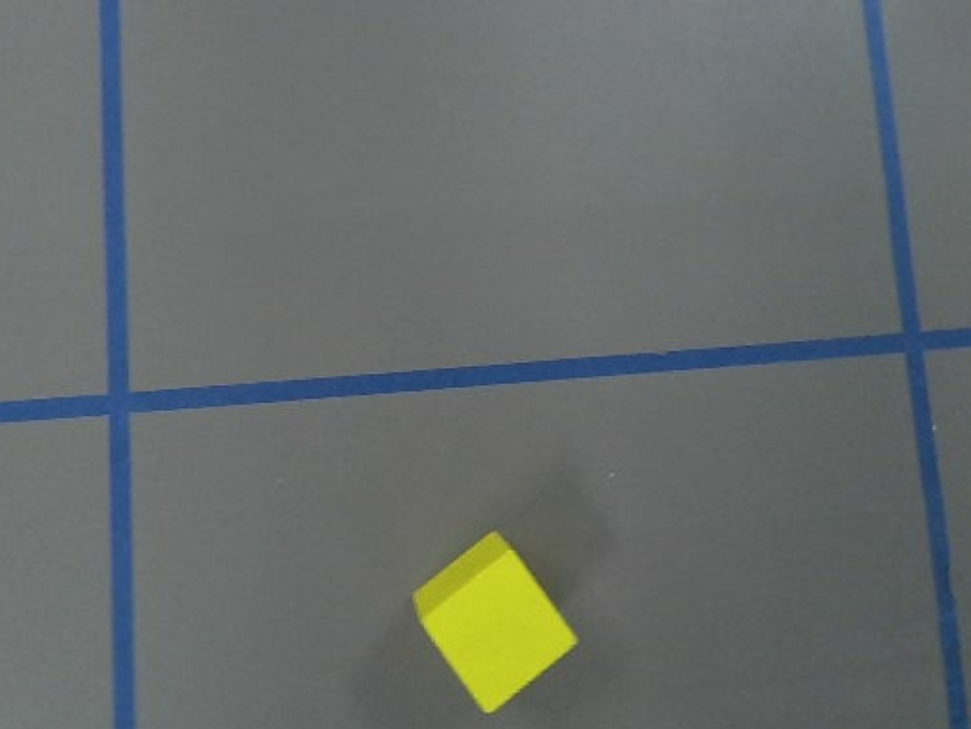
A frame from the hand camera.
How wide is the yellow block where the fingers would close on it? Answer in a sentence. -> The true width of the yellow block is 2.0 inches.
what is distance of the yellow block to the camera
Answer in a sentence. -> In camera coordinates, the yellow block has a depth of 15.0 inches.
